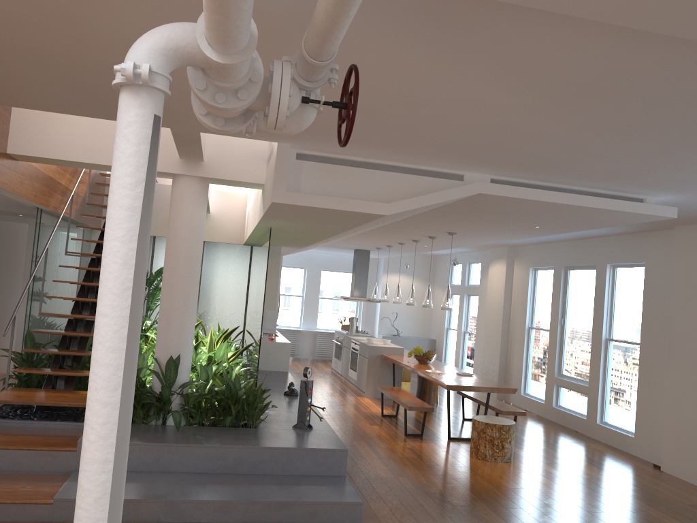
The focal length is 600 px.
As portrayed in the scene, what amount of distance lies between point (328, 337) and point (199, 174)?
952cm

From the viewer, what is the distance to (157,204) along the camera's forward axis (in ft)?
31.0

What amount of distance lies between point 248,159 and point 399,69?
9.61ft

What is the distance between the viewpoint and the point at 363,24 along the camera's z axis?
2355 millimetres

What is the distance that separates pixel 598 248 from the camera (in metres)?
8.34

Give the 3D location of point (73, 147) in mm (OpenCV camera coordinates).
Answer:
(-2363, -978, 5180)

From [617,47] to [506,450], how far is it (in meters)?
4.98

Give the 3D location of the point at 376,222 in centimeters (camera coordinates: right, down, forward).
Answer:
(26, -37, 565)

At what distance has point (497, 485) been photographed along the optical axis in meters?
5.59

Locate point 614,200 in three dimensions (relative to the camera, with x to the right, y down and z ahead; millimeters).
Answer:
(2209, -505, 5003)

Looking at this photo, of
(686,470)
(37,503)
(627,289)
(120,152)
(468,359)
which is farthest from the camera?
(468,359)

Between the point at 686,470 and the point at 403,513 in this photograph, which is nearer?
the point at 403,513

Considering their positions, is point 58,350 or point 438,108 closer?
point 438,108

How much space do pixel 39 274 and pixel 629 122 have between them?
20.1ft

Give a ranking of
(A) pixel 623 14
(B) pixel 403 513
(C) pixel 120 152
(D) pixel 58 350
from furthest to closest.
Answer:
(D) pixel 58 350 > (B) pixel 403 513 > (A) pixel 623 14 > (C) pixel 120 152

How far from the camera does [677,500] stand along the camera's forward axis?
5609 millimetres

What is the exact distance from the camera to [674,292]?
6.70m

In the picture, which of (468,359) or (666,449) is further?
(468,359)

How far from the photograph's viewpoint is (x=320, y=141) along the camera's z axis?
4275mm

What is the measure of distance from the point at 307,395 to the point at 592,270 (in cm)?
500

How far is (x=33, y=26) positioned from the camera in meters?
2.66

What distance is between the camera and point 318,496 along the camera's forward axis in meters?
4.42

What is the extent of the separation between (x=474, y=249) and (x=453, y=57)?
31.4 feet
